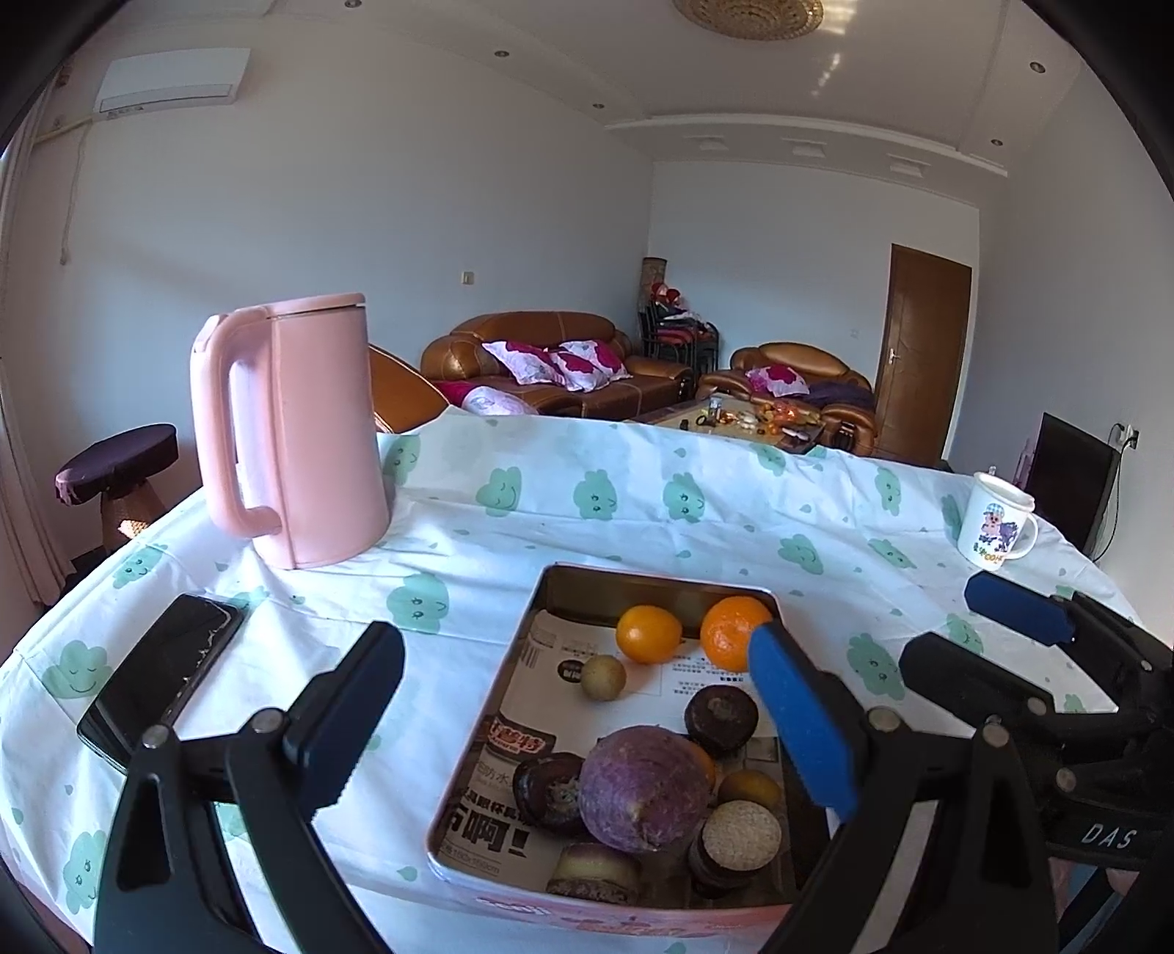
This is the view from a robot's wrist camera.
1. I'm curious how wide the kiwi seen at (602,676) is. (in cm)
2.5
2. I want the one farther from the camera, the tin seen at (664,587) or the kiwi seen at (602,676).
tin
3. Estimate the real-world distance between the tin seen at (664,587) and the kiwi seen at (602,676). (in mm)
71
